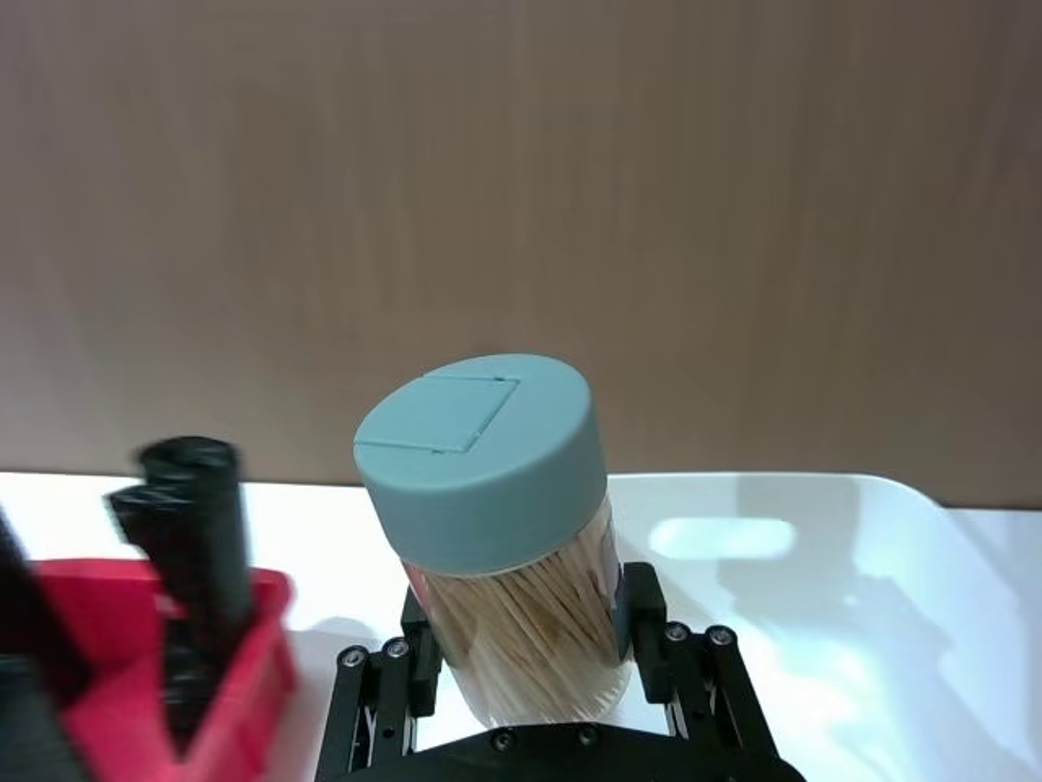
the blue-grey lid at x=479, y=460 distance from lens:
10.8 cm
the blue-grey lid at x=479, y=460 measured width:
4.2 cm
